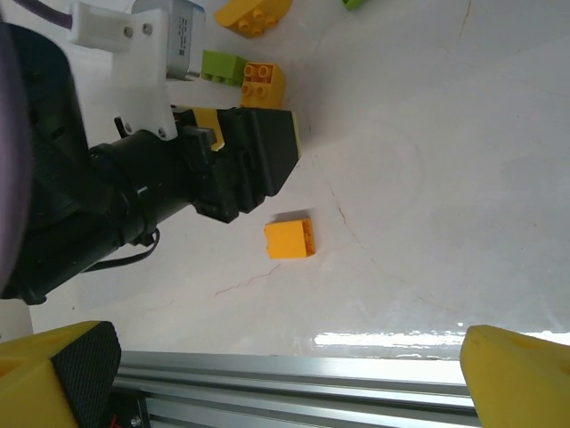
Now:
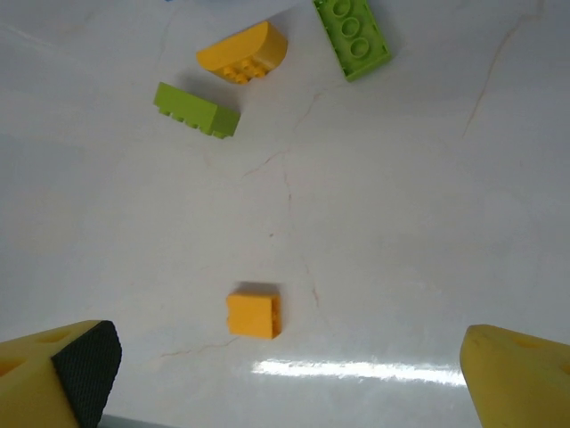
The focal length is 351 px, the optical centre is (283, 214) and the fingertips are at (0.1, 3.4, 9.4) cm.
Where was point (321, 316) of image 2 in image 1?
[349, 230]
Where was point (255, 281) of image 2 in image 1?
[287, 211]
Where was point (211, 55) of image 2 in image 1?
[226, 12]
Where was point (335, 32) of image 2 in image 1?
out of view
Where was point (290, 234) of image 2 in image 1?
[313, 161]
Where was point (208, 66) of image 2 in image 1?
[225, 22]
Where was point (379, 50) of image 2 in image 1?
out of view
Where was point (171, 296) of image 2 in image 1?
[219, 239]
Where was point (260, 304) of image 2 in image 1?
[293, 227]
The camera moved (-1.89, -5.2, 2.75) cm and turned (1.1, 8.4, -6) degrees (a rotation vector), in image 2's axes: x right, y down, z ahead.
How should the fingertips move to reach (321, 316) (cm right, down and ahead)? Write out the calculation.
Match in image 1: (349, 230)
Lens distortion: small
With the camera's turn undone = (349, 230) rotated by (-1.1, -8.4, 6) degrees = (295, 240)
Parallax in y = 240 - 316 = -76 px
Pixels from centre = 240 - 214 = 26 px
Depth = (focal length * move down - pixels from centre * move ahead) / parallax = (351 * (-5.2) - 26 * 2.75) / (-76) = (-1825.2 - 71.5) / (-76) = -1896.7 / (-76) = 25.0 cm
Right of the camera = (x - centre x) * depth / focal length = (321 - 283) * 25.0 / 351 = 2.7 cm
Down from the camera = (y - centre y) * depth / focal length = (316 - 214) * 25.0 / 351 = 7.3 cm
From the fingertips = (right, down, depth) - fingertips = (2.7, 7.3, 25.0) - (0.1, 3.4, 9.4) = (2.6, 3.9, 15.6) cm
Between the fingers? no
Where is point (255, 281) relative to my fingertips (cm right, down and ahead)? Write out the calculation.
Match in image 1: (287, 211)
Lens distortion: small
With the camera's turn undone = (287, 211) rotated by (-1.1, -8.4, 6) degrees = (235, 215)
Parallax in y = 215 - 281 = -66 px
Pixels from centre = 215 - 214 = 1 px
Depth = (focal length * move down - pixels from centre * move ahead) / parallax = (351 * (-5.2) - 1 * 2.75) / (-66) = (-1825.2 - 2.75) / (-66) = -1827.95 / (-66) = 27.7 cm
Right of the camera = (x - centre x) * depth / focal length = (255 - 283) * 27.7 / 351 = -2.2 cm
Down from the camera = (y - centre y) * depth / focal length = (281 - 214) * 27.7 / 351 = 5.3 cm
From the fingertips = (right, down, depth) - fingertips = (-2.2, 5.3, 27.7) - (0.1, 3.4, 9.4) = (-2.3, 1.9, 18.3) cm
Between the fingers? no
